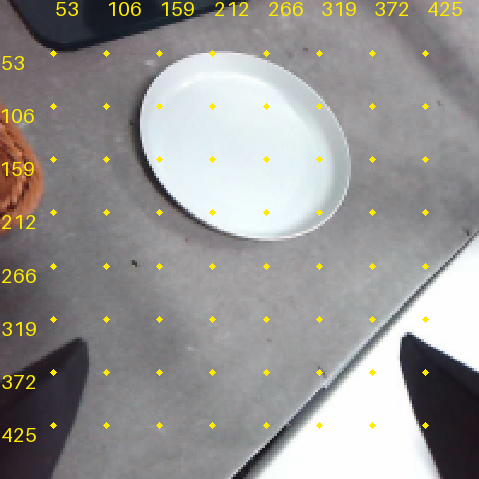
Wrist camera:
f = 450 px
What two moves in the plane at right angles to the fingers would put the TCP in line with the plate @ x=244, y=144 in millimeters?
2 mm left, 11 mm up
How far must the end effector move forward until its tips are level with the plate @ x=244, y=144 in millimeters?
about 298 mm
